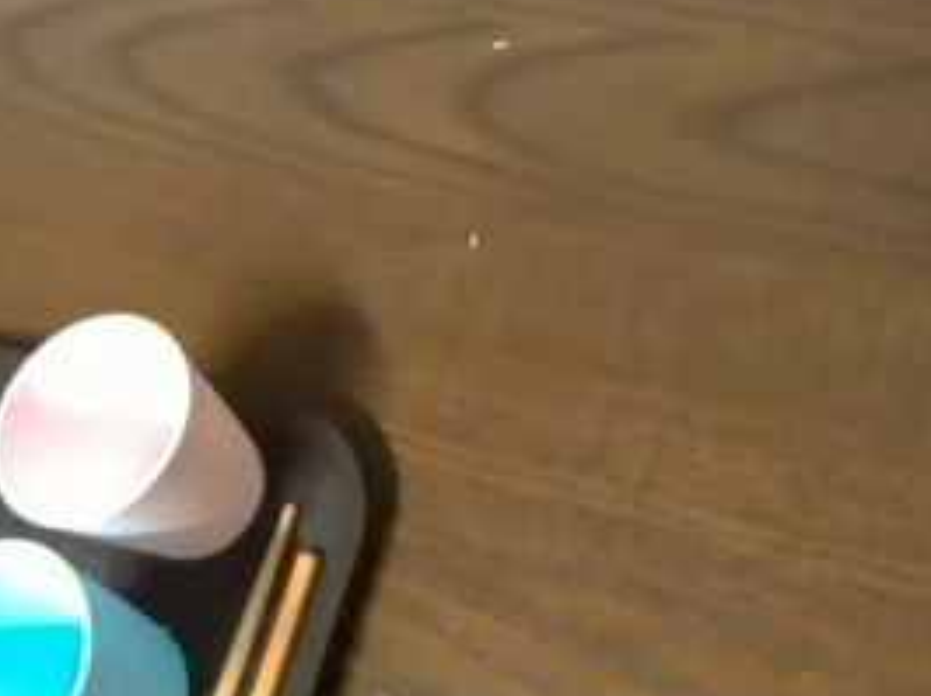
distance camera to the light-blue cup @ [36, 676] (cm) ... 40.5
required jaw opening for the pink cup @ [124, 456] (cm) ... 9.6
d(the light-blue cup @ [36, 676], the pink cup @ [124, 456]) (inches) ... 3.3
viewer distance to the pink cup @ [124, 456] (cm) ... 40.8
